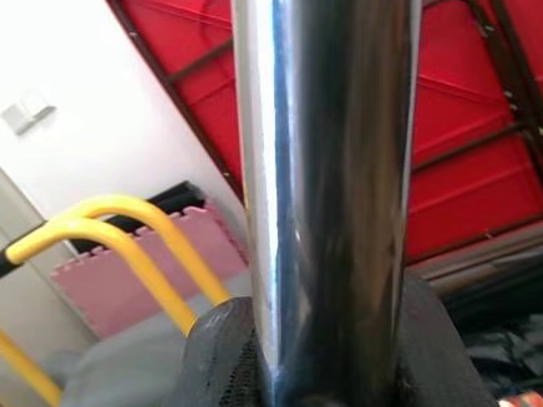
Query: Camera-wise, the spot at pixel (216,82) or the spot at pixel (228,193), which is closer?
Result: spot at pixel (216,82)
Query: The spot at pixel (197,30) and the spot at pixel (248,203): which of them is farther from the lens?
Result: spot at pixel (197,30)
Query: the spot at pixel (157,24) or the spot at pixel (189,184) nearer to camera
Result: spot at pixel (157,24)
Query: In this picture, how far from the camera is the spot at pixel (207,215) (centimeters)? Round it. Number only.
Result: 122
